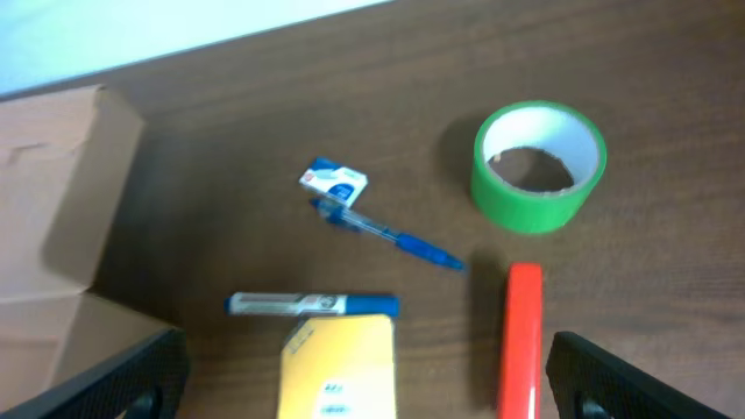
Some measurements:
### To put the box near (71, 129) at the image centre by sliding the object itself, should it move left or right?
right

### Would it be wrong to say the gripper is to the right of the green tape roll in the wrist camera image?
yes

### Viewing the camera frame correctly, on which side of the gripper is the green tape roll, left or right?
right

